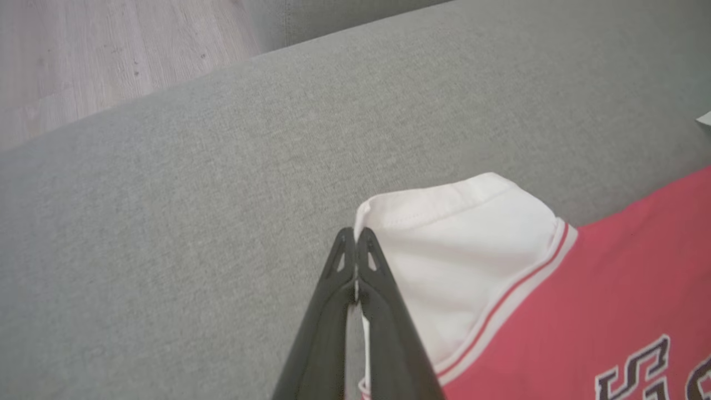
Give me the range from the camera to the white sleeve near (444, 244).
15.2 cm
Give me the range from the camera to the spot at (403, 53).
23.0 cm
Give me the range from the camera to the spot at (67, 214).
18.5 cm
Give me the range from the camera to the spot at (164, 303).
16.8 cm
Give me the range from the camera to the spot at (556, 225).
16.4 cm
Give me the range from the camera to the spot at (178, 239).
17.9 cm
